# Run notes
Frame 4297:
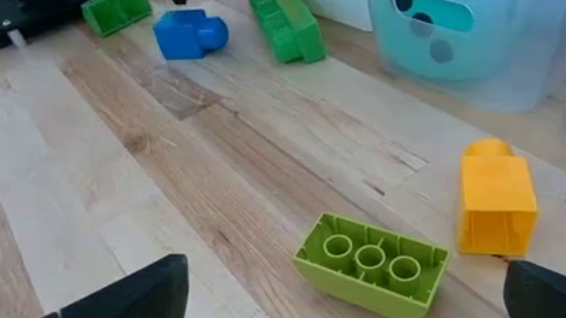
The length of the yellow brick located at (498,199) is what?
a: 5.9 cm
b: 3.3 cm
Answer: a
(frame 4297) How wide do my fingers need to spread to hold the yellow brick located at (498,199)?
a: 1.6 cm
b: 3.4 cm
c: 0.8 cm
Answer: b
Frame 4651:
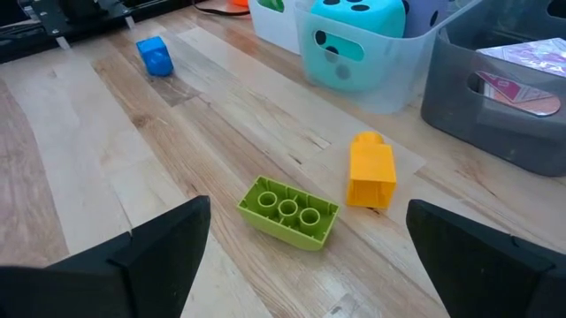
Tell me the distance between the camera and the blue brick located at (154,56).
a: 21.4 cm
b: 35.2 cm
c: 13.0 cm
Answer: b
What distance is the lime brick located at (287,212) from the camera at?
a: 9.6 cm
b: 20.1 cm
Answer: b
